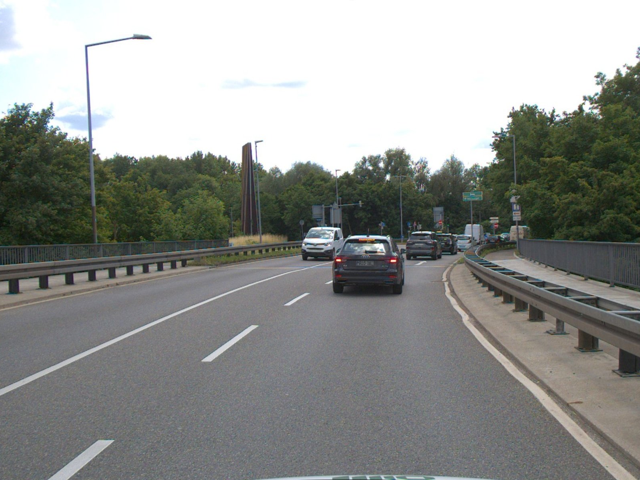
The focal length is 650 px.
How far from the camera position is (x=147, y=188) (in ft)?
130

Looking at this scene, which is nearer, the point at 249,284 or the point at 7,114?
the point at 249,284

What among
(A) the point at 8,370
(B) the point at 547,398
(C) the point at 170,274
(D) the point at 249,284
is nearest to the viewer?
(B) the point at 547,398

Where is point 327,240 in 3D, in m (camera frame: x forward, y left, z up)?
(36.65, -0.41, -0.02)

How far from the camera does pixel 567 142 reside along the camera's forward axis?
42.9m

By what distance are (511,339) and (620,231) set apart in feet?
97.3

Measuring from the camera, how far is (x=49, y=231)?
24.9 meters

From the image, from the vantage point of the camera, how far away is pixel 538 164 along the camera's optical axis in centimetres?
4723

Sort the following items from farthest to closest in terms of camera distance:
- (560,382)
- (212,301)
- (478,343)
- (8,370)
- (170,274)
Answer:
(170,274)
(212,301)
(478,343)
(8,370)
(560,382)

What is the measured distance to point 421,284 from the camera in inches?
775

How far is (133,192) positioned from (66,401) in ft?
120

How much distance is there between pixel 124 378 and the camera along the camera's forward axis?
6.88m

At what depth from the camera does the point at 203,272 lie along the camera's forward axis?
25671 mm

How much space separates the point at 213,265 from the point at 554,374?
74.5 feet

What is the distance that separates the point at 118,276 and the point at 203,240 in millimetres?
16370

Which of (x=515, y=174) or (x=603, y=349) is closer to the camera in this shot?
(x=603, y=349)

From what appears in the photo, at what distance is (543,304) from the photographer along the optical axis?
8.65m

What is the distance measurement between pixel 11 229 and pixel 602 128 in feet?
119

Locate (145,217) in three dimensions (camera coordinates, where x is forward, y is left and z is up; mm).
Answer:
(38400, 10211, 1239)

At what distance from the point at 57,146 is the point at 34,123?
4000 mm

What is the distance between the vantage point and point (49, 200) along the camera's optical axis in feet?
83.9

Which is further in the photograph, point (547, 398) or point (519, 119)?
point (519, 119)

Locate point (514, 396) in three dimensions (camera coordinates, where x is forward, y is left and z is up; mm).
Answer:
(6156, -1877, -1439)
